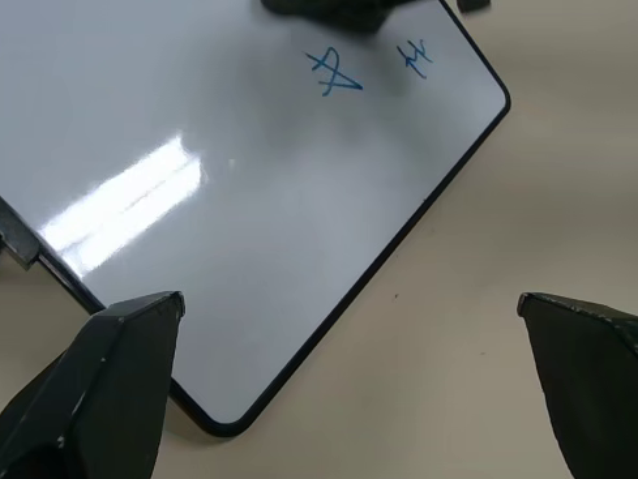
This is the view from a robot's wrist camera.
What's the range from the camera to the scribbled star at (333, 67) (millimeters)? About 257mm
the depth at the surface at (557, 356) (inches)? About 3.5in
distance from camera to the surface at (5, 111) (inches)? About 6.9in
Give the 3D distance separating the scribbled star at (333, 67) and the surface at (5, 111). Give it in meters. About 0.146m
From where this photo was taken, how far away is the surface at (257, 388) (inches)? About 7.7in
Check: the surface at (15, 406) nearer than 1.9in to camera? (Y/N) N
